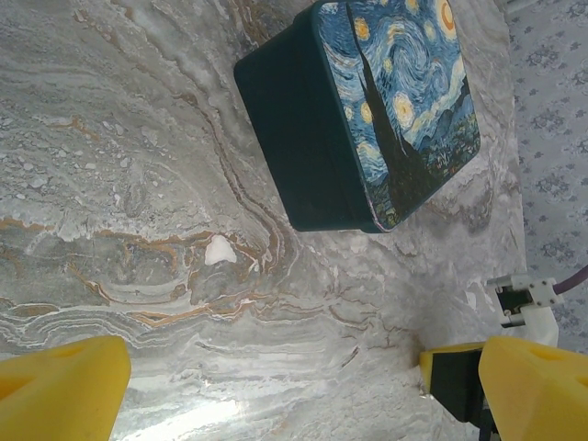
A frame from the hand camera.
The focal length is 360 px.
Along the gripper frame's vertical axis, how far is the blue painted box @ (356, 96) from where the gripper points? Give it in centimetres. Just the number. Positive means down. -4.9
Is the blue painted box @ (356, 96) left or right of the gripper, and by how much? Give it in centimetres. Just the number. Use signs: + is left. -2.8
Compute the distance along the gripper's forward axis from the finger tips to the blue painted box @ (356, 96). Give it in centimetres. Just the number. 13.5
